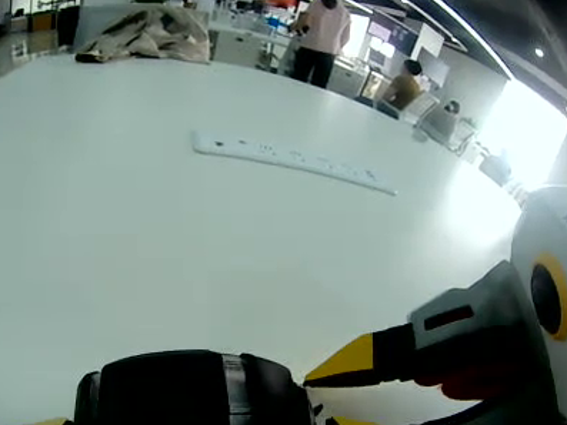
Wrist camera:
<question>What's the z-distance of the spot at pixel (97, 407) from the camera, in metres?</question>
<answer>approx. 0.058 metres</answer>
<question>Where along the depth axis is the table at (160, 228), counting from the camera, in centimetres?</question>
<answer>approx. 21.7 centimetres</answer>
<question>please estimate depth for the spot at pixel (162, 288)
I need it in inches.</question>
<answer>approx. 7.0 inches</answer>
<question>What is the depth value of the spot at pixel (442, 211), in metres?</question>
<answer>approx. 0.498 metres</answer>
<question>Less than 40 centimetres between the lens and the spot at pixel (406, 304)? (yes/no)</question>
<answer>yes</answer>
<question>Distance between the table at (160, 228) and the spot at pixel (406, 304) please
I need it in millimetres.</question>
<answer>approx. 226 millimetres</answer>
